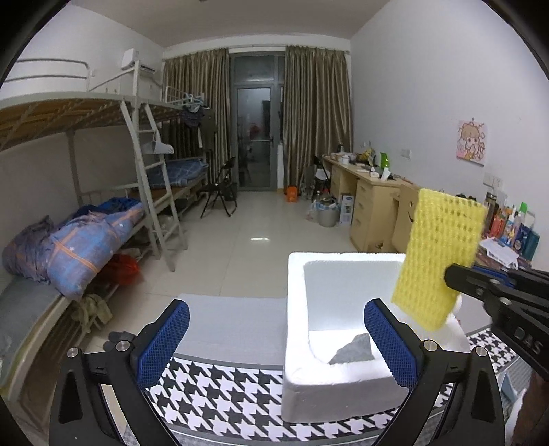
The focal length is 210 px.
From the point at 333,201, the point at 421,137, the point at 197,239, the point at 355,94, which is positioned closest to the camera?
the point at 421,137

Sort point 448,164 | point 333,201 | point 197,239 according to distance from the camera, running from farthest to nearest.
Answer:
point 333,201 > point 197,239 > point 448,164

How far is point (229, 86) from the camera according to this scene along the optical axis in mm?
2853

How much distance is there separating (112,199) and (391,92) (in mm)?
3106

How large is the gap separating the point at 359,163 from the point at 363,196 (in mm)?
1012

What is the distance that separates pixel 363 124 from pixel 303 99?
1.068 m

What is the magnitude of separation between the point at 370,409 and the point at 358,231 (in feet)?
6.298

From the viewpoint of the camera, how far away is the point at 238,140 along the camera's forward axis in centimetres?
342.9

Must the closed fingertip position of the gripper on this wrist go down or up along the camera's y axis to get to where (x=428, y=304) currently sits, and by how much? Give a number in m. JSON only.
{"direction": "down", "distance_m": 0.021}

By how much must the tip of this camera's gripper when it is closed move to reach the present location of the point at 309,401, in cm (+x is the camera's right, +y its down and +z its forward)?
(2.8, 10.0, 0.6)

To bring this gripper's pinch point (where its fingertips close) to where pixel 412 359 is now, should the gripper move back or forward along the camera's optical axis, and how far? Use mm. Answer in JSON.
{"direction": "back", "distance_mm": 72}

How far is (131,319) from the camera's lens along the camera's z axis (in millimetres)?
1134

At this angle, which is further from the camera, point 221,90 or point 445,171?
point 221,90

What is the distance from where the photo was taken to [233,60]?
104.79 inches

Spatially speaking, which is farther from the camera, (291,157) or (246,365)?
(291,157)

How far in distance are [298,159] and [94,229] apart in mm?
3143

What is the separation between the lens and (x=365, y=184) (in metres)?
1.699

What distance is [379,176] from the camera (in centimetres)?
169.6

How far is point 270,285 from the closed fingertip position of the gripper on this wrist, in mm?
1479

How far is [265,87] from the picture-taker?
2991 mm

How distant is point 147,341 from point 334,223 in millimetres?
2563

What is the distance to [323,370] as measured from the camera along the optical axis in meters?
0.127

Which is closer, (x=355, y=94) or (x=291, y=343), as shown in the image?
(x=291, y=343)

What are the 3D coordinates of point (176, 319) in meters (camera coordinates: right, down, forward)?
(-0.048, 0.040, 0.090)

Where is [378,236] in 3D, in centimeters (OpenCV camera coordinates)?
(91.2, -2.2, 173.2)

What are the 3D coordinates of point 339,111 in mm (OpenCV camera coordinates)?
(1080, -2182, 3022)

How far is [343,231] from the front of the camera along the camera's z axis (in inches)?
94.21
